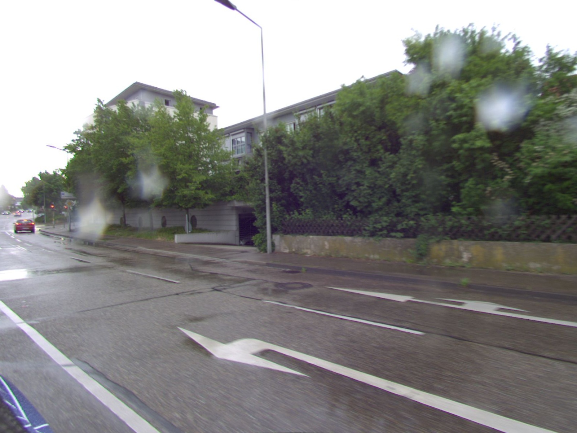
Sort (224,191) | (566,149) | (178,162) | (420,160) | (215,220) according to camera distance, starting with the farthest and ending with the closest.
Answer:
(215,220) > (224,191) > (178,162) > (420,160) > (566,149)

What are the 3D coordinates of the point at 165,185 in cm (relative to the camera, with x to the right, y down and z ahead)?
(-705, -173, 2089)

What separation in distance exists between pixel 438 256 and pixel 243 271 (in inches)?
212

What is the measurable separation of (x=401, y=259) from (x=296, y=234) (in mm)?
4200

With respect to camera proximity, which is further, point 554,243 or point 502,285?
point 502,285

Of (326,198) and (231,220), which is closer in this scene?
(326,198)

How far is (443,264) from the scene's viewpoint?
9347mm

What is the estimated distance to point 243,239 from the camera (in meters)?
23.5

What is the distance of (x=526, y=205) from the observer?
843cm

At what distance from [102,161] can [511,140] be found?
979 inches

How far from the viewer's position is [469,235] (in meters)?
9.06

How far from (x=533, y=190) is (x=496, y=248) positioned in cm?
152

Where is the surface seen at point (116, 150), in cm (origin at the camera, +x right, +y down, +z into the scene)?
(-1256, -472, 2667)

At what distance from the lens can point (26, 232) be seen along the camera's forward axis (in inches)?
1623

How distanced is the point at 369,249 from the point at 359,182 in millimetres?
2038

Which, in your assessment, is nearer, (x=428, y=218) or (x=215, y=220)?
(x=428, y=218)

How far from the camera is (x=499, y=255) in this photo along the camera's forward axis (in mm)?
8515

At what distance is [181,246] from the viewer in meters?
19.5

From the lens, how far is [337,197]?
41.9 ft

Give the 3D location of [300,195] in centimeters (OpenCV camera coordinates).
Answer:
(45, -74, 1276)

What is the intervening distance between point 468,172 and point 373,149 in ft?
10.2

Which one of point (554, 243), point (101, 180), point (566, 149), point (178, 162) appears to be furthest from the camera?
point (101, 180)

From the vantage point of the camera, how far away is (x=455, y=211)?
945cm
